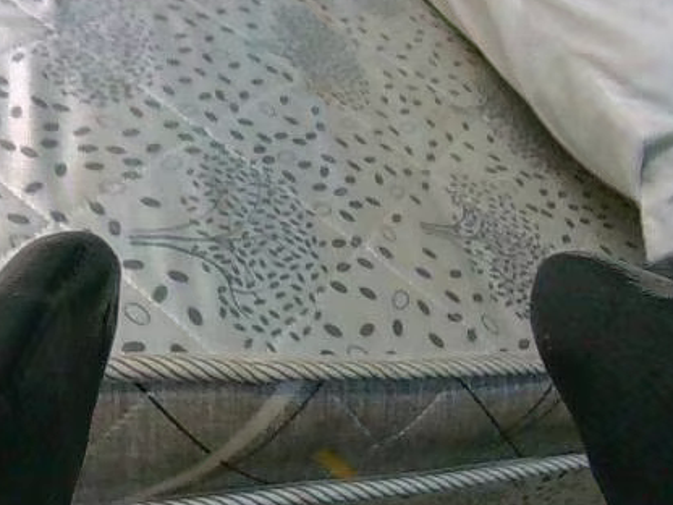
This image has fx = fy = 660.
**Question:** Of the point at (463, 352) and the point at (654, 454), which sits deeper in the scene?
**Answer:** the point at (463, 352)

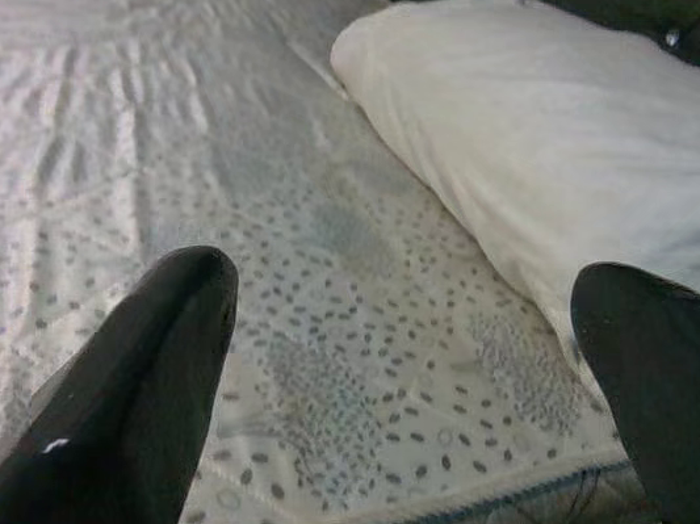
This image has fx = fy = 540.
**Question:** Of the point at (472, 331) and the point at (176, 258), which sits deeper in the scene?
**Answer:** the point at (472, 331)

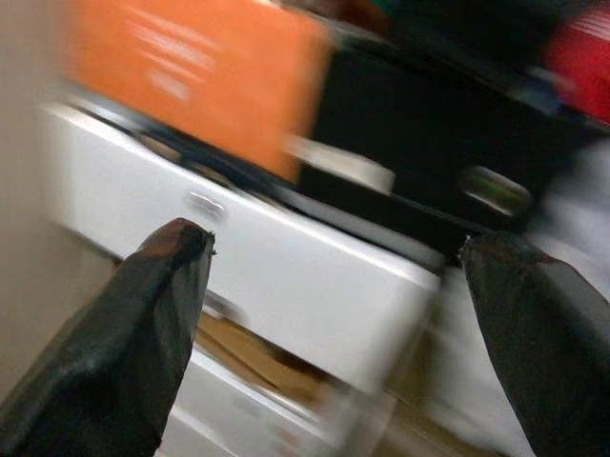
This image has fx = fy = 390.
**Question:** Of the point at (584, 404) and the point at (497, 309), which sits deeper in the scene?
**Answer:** the point at (497, 309)

